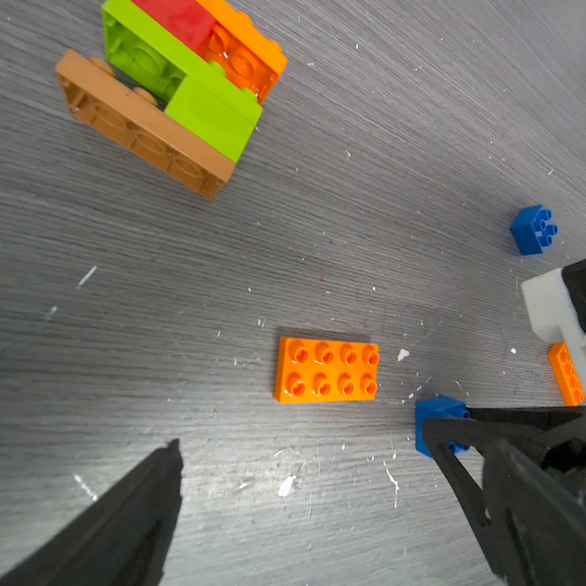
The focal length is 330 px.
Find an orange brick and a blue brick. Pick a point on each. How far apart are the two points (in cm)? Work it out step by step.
Orange brick: at (326, 371), depth ≈ 18.4 cm
Blue brick: at (535, 228), depth ≈ 29.6 cm
Gap across the image ≈ 21.0 cm
Depth gap = 29.6 - 18.4 = 11.2 cm
Straight-line distance = √(gap across the image² + depth gap²) = √(21.0² + 11.2²) = 23.8 cm
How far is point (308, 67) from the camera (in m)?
0.200
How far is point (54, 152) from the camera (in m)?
0.134
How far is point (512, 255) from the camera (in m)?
0.309
